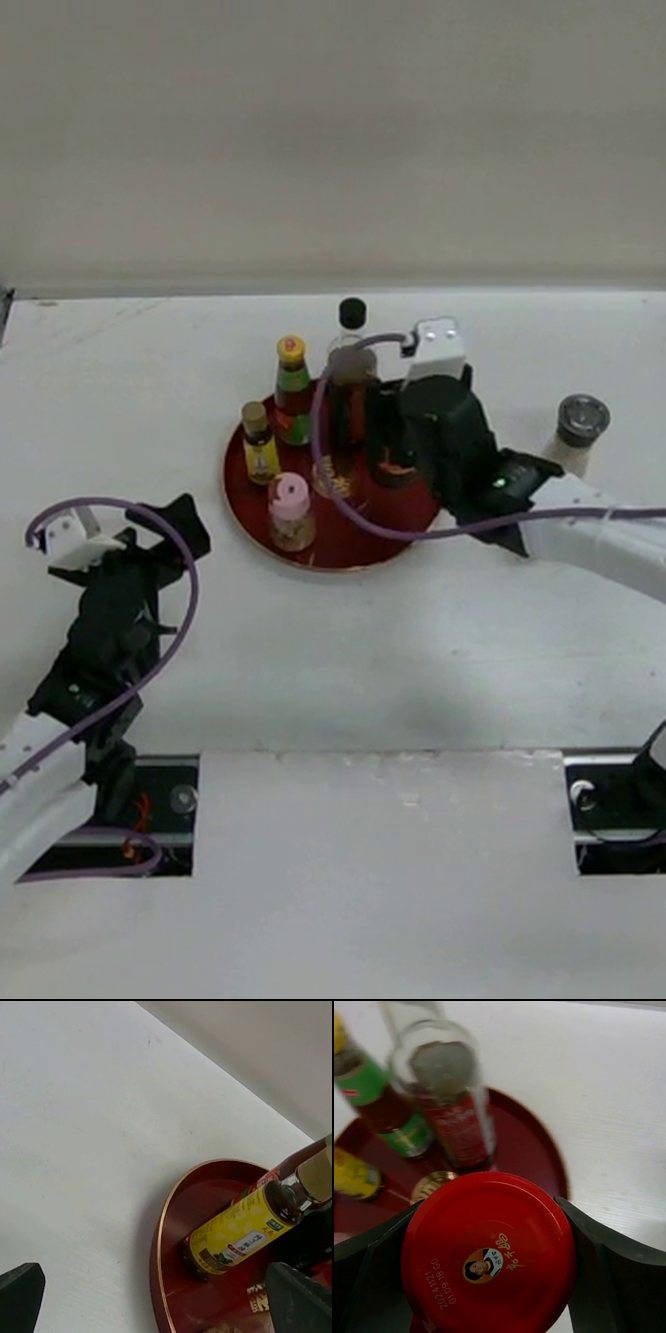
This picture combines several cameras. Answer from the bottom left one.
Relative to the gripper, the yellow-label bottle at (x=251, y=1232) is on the right.
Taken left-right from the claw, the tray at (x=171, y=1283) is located 10 mm right.
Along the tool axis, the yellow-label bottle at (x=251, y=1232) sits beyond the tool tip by 102 mm.
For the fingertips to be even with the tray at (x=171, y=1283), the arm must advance 92 mm.
